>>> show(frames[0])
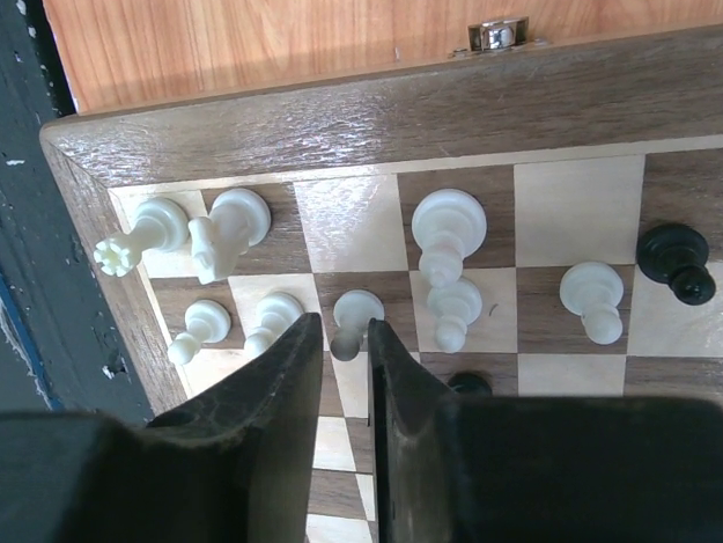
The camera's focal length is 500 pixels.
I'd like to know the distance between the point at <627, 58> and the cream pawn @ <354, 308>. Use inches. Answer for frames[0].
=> 3.8 in
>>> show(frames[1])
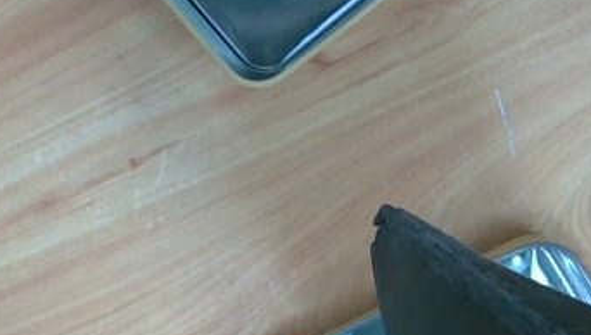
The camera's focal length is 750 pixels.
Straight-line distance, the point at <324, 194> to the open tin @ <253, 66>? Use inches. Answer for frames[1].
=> 2.1 in
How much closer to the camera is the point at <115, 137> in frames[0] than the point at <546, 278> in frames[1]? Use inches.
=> 4.6 in
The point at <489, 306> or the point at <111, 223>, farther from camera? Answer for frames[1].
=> the point at <111, 223>
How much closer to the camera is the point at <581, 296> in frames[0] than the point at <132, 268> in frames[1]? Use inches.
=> 5.9 in
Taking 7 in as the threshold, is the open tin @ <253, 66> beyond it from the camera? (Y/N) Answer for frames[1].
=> Y
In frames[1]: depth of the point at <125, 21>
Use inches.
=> 10.2 in
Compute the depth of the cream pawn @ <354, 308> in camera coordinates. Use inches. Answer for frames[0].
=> 6.1 in
